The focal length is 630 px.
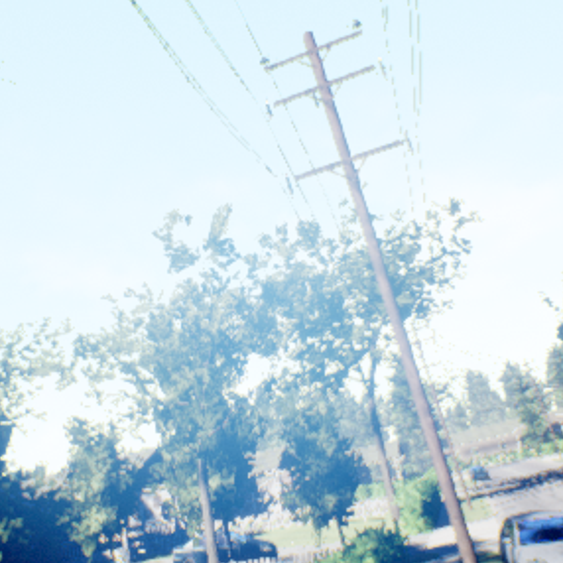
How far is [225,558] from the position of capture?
96.5 ft

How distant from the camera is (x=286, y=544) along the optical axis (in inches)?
1428

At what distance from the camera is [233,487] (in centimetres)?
2375

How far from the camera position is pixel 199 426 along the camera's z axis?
15486 millimetres

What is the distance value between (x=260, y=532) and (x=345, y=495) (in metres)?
25.5

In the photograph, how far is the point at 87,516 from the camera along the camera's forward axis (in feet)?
83.6

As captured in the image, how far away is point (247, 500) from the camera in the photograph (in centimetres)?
6395

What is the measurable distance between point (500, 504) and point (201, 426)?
3060 cm

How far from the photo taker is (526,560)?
15.5 meters

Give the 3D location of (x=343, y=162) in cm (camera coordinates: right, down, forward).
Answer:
(109, -223, 1181)

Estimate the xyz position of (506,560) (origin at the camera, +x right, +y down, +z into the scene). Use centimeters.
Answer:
(601, 756, 1795)

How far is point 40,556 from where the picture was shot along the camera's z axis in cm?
1024

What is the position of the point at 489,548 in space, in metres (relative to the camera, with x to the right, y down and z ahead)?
(7.55, 9.88, 24.44)

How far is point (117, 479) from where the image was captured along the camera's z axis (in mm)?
25376

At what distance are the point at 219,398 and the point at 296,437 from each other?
348cm

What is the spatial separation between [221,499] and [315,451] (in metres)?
4.39
